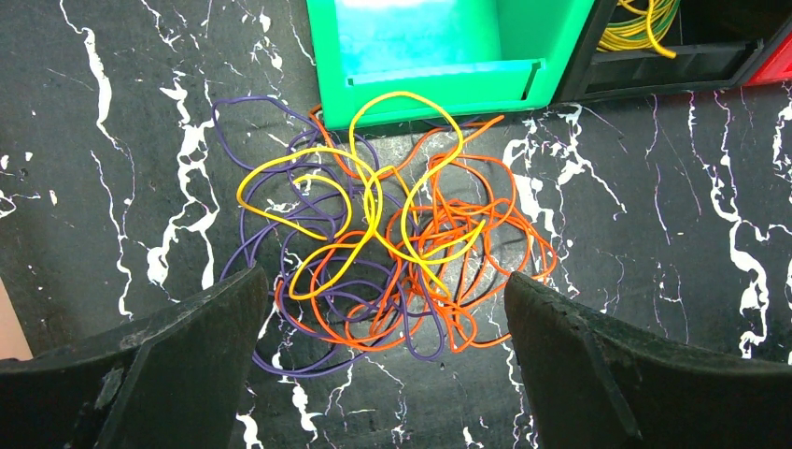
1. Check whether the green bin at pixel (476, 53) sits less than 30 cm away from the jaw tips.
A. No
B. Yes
B
